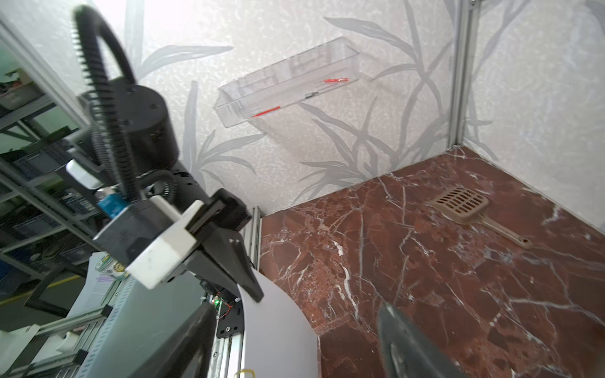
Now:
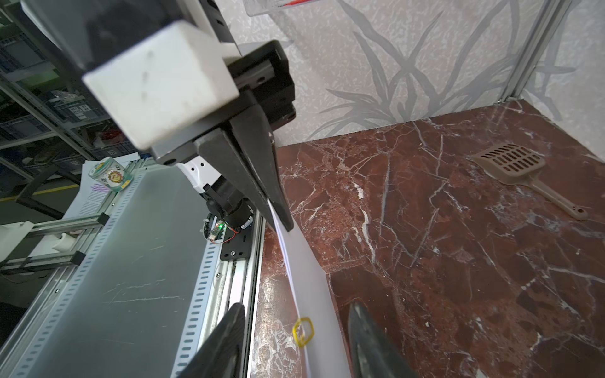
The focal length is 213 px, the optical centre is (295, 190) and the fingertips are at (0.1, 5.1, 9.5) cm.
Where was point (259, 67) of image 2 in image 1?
[214, 205]
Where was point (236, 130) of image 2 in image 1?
[207, 248]
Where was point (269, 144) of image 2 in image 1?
[231, 248]
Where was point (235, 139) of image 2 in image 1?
[208, 254]
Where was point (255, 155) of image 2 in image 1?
[223, 258]
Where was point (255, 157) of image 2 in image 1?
[223, 260]
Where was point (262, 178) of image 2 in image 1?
[230, 271]
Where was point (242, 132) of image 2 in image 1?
[211, 248]
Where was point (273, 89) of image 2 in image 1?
[227, 211]
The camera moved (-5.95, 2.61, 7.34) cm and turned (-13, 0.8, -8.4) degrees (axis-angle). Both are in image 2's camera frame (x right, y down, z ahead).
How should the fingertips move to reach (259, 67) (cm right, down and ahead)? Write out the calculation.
In image 1: (214, 205)
Lens distortion: small, but non-square pixels can throw off triangulation
Depth by eye ~ 13.1 cm
Right of the camera ~ -2.2 cm
Down from the camera ~ -7.1 cm
Offset = (right, down, depth) - fingertips = (-2.2, -7.1, 13.1) - (0.1, 5.1, 9.5) = (-2.3, -12.2, 3.6) cm
Would the fingertips close on that exact spot? no
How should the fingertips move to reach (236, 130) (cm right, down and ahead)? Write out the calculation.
In image 1: (207, 248)
Lens distortion: small, but non-square pixels can throw off triangulation
Depth by eye ~ 12.7 cm
Right of the camera ~ -3.5 cm
Down from the camera ~ -3.4 cm
Offset = (right, down, depth) - fingertips = (-3.5, -3.4, 12.7) - (0.1, 5.1, 9.5) = (-3.6, -8.5, 3.2) cm
Would the fingertips close on that exact spot? no
